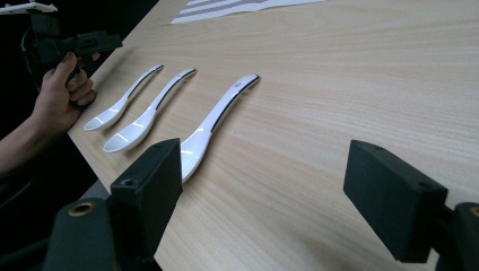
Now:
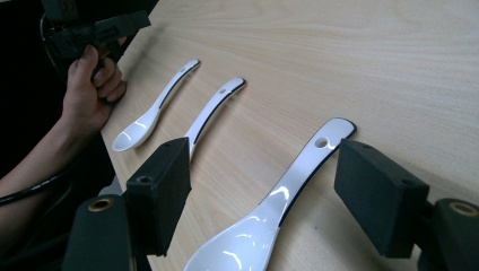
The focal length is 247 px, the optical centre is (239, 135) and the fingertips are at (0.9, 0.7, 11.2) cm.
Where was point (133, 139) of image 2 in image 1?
[104, 121]
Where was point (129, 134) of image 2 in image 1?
[100, 118]
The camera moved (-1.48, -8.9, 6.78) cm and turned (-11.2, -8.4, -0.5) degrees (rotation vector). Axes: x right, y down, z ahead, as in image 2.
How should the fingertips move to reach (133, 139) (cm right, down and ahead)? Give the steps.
In image 1: (104, 121)
Lens distortion: small
Corrected for the turn = (104, 121) rotated by (11.2, 8.4, 0.5) degrees = (145, 73)
Disparity in y = 73 - 139 = -66 px
Pixels from centre = 73 - 135 = -62 px
Depth = (focal length * move down - pixels from centre * move ahead) / disparity = (247 * (-8.9) - (-62) * 6.78) / (-66) = (-2198.3 - (-420.36)) / (-66) = -1777.94 / (-66) = 26.9 cm
Right of the camera = (x - centre x) * depth / focal length = (133 - 239) * 26.9 / 247 = -11.5 cm
Down from the camera = (y - centre y) * depth / focal length = (139 - 135) * 26.9 / 247 = 0.4 cm
Offset = (right, down, depth) - fingertips = (-11.5, 0.4, 26.9) - (0.9, 0.7, 11.2) = (-12.4, -0.3, 15.7) cm
Is that point where the fingertips would close? no
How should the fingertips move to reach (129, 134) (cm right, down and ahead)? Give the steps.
In image 1: (100, 118)
Lens distortion: small
Corrected for the turn = (100, 118) rotated by (11.2, 8.4, 0.5) degrees = (141, 70)
Disparity in y = 70 - 134 = -64 px
Pixels from centre = 70 - 135 = -65 px
Depth = (focal length * move down - pixels from centre * move ahead) / disparity = (247 * (-8.9) - (-65) * 6.78) / (-64) = (-2198.3 - (-440.7)) / (-64) = -1757.6 / (-64) = 27.5 cm
Right of the camera = (x - centre x) * depth / focal length = (129 - 239) * 27.5 / 247 = -12.2 cm
Down from the camera = (y - centre y) * depth / focal length = (134 - 135) * 27.5 / 247 = -0.1 cm
Offset = (right, down, depth) - fingertips = (-12.2, -0.1, 27.5) - (0.9, 0.7, 11.2) = (-13.1, -0.8, 16.3) cm
Is that point where the fingertips would close? no
